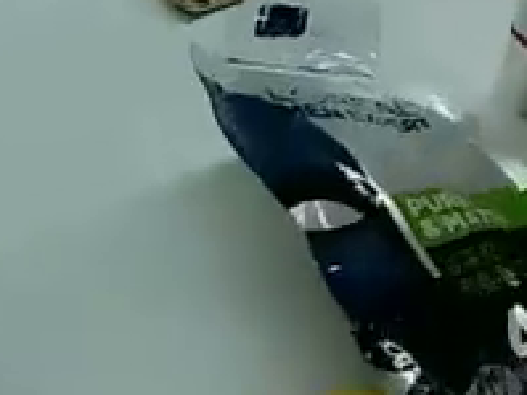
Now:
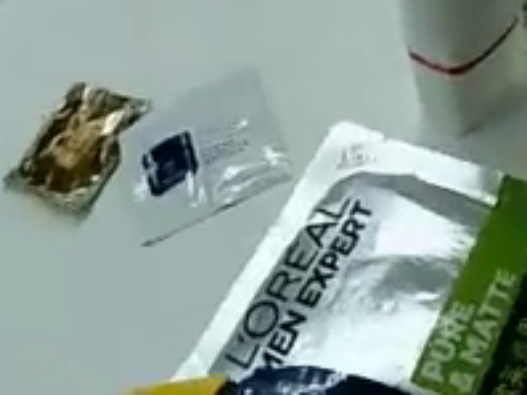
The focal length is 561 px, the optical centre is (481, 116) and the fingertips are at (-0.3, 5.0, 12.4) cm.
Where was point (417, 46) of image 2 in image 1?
[520, 23]
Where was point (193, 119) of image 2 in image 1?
[315, 5]
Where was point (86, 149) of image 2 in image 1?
out of view
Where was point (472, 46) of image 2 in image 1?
out of view
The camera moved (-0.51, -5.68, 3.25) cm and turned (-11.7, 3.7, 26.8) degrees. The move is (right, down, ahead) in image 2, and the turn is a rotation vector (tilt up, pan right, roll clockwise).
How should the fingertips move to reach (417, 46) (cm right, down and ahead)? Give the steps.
Same point in image 1: (520, 23)
Lens distortion: small
Without the rotation = (520, 23) rotated by (11.7, -3.7, -26.8) degrees = (410, -96)
Shift in y = -96 - 46 = -142 px
Pixels from centre = -96 - 116 = -212 px
Depth = (focal length * move down - pixels from centre * move ahead) / shift = (561 * (-5.68) - (-212) * 3.25) / (-142) = (-3186.48 - (-689)) / (-142) = -2497.48 / (-142) = 17.6 cm
Right of the camera = (x - centre x) * depth / focal length = (417 - 481) * 17.6 / 561 = -2.0 cm
Down from the camera = (y - centre y) * depth / focal length = (46 - 116) * 17.6 / 561 = -2.2 cm
Offset = (right, down, depth) - fingertips = (-2.0, -2.2, 17.6) - (-0.3, 5.0, 12.4) = (-1.7, -7.2, 5.2) cm
Would the fingertips close on that exact spot? no
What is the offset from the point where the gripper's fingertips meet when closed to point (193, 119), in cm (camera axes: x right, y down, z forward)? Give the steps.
Same point in image 1: (315, 5)
Lens distortion: significant, but it mostly cancels in the depth
Without the rotation = (315, 5) rotated by (11.7, -3.7, -26.8) degrees = (204, -16)
Shift in y = -16 - 119 = -135 px
Pixels from centre = -16 - 116 = -132 px
Depth = (focal length * move down - pixels from centre * move ahead) / shift = (561 * (-5.68) - (-132) * 3.25) / (-135) = (-3186.48 - (-429)) / (-135) = -2757.48 / (-135) = 20.4 cm
Right of the camera ~ -11.6 cm
Down from the camera ~ 0.1 cm
Offset = (right, down, depth) - fingertips = (-11.6, 0.1, 20.4) - (-0.3, 5.0, 12.4) = (-11.3, -4.9, 8.0) cm
Would the fingertips close on that exact spot? no
